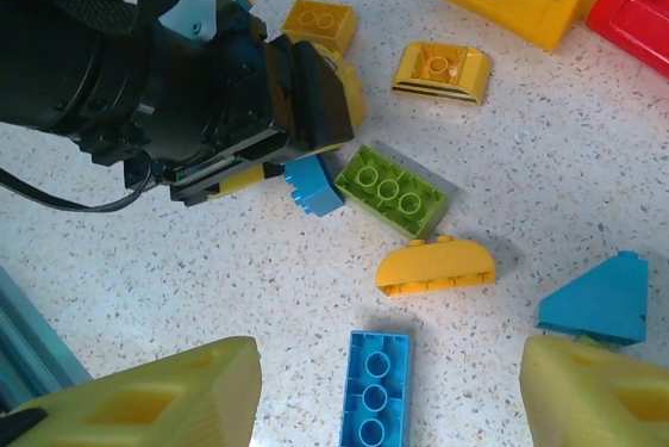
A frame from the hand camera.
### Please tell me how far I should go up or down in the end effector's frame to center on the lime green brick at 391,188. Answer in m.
down: 0.055 m

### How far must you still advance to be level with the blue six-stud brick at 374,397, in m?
0.097 m

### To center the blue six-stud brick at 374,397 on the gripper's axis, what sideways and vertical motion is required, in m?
left: 0.006 m, down: 0.129 m

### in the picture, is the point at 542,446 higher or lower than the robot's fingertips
lower

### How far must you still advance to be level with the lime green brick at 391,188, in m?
0.188 m

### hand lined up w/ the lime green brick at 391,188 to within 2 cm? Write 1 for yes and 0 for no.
0

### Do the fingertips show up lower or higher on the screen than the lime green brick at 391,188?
lower

